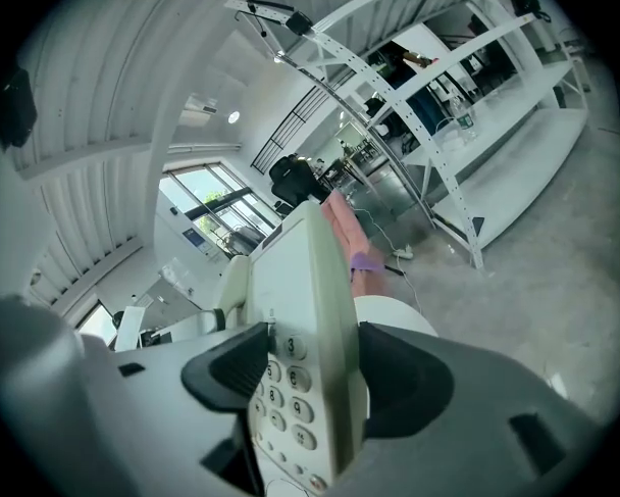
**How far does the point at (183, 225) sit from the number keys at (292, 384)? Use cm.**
396.1

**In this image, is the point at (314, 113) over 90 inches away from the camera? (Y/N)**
Y.

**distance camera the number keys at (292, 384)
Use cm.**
7.7

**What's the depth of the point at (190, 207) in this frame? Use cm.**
346.8

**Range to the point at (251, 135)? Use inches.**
211.8

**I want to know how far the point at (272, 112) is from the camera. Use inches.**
188.6

